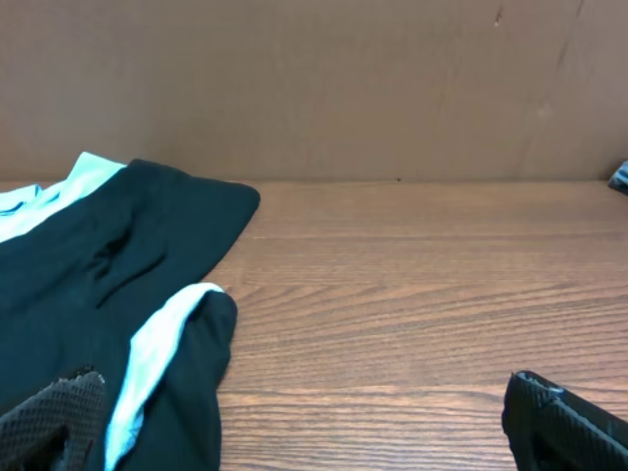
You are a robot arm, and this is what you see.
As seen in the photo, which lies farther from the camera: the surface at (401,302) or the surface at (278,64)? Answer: the surface at (278,64)
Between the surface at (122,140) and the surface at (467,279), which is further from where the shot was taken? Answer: the surface at (122,140)
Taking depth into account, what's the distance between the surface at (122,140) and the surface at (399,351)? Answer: 46 centimeters
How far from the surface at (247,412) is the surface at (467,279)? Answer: 25 centimeters
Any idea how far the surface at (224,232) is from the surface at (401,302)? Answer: 21 centimeters
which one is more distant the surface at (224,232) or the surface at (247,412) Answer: the surface at (224,232)
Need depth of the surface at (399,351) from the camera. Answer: 34 centimeters
